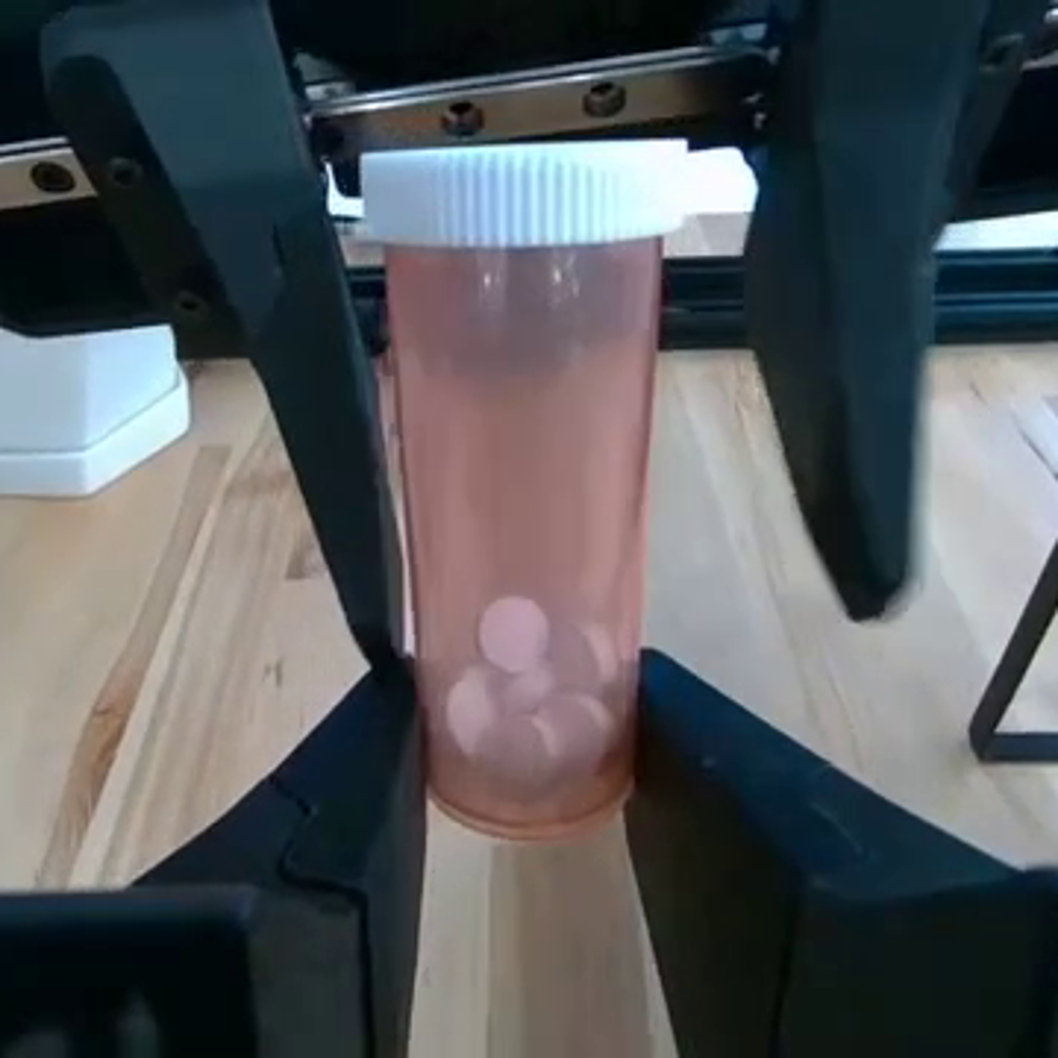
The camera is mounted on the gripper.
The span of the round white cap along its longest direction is 2.7 cm.
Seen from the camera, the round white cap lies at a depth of 7.3 cm.
